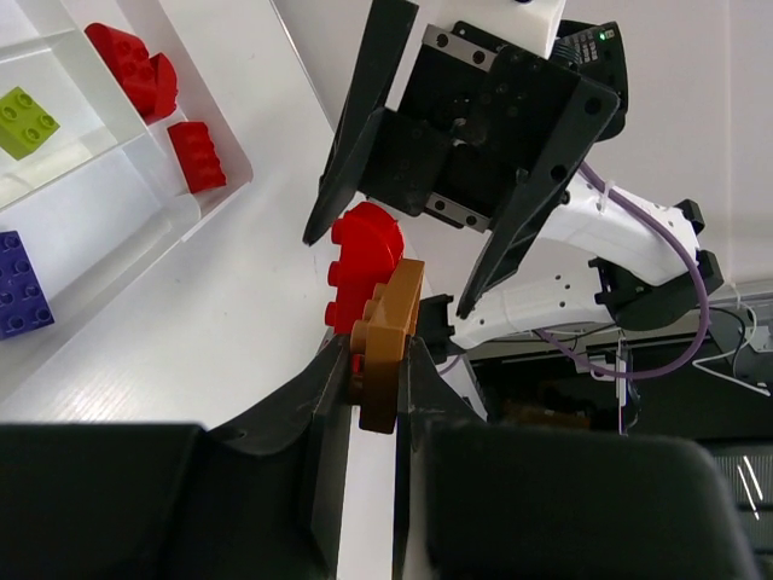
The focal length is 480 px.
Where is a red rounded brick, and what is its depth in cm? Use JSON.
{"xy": [362, 260], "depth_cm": 16.3}
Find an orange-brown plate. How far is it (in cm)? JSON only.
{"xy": [387, 344], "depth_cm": 11.9}
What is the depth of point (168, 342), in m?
0.40
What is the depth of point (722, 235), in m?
0.80
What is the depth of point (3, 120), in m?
0.29
